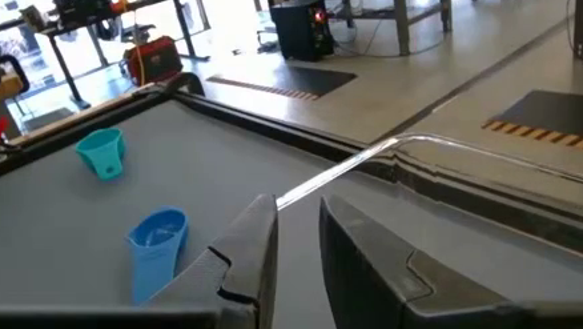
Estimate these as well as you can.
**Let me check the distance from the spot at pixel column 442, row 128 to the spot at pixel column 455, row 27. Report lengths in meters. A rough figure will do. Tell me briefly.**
approx 1.6 metres

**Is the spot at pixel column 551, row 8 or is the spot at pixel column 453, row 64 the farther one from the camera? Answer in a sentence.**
My answer is the spot at pixel column 551, row 8.

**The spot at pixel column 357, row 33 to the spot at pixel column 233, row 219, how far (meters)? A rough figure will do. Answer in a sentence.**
It comes to 3.4 metres.

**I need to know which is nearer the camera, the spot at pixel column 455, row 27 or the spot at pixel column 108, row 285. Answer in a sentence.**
It's the spot at pixel column 108, row 285.

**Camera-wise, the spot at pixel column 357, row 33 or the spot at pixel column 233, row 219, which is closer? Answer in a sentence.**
The nearer one is the spot at pixel column 233, row 219.

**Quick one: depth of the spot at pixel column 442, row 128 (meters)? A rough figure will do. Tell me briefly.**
Estimated at 2.1 metres.

